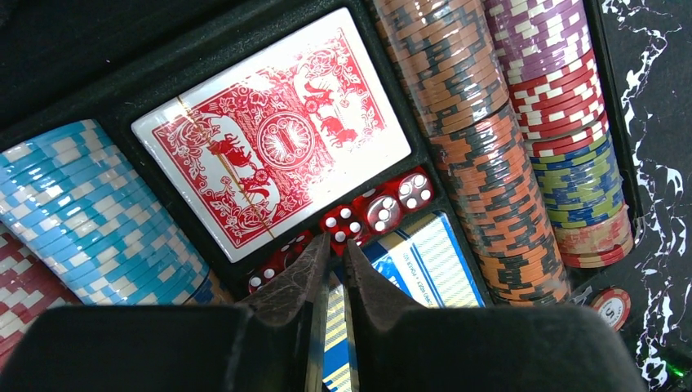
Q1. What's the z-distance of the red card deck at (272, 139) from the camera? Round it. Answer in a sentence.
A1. The depth is 5 in.

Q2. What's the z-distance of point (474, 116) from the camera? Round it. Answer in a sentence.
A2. The depth is 5 in.

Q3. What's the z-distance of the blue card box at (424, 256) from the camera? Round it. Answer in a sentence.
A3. The depth is 7 in.

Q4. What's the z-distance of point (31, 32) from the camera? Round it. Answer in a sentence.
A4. The depth is 4 in.

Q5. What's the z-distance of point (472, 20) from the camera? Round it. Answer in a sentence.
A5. The depth is 5 in.

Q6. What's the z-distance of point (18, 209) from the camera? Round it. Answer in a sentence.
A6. The depth is 4 in.

